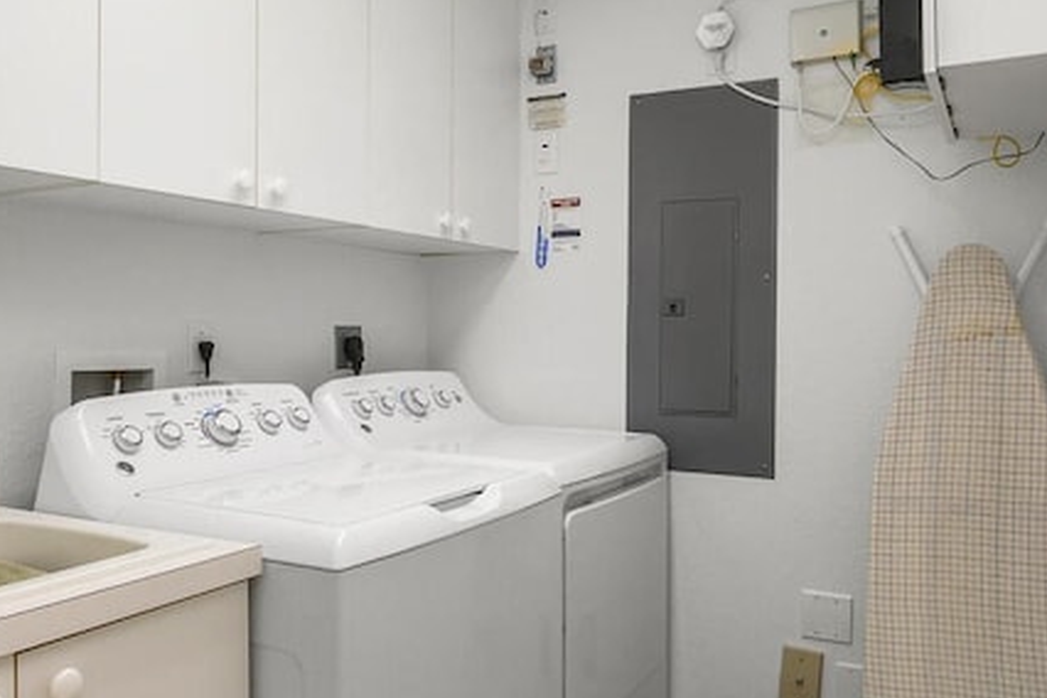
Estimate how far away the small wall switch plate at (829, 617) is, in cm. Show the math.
Endpoints: (827, 591), (827, 643)
True size: about 13.5 cm
Size in pixels = 643 - 591 = 52 px
Focal length: about 890 px
Distance from the camera = focal length * true size / size in pixels = 890 * 13.5 / 52 = 231.1 cm
